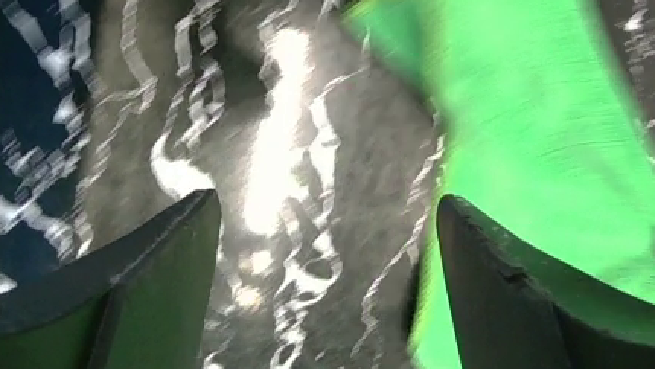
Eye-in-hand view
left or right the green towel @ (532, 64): Right.
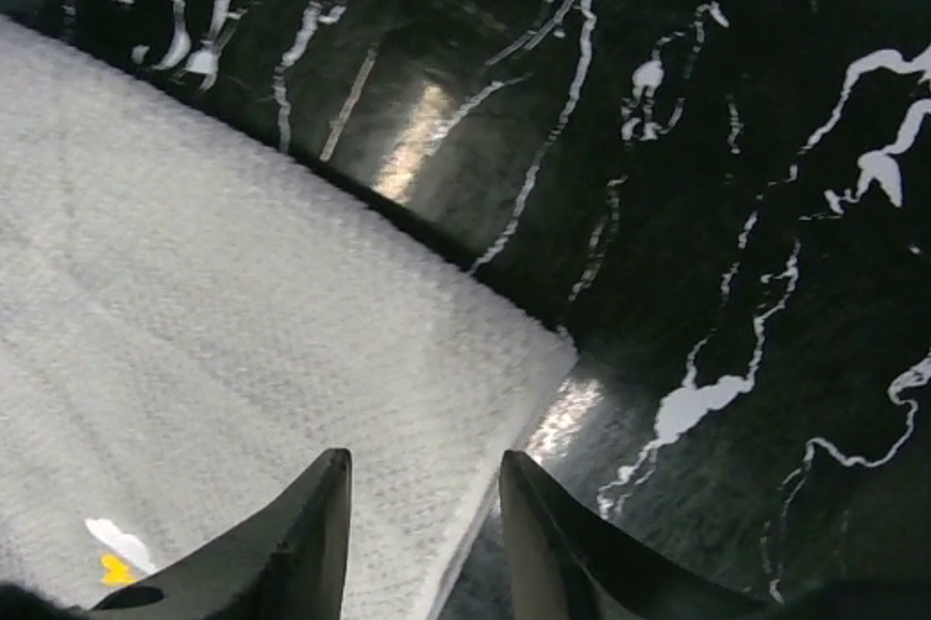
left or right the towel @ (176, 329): Left.
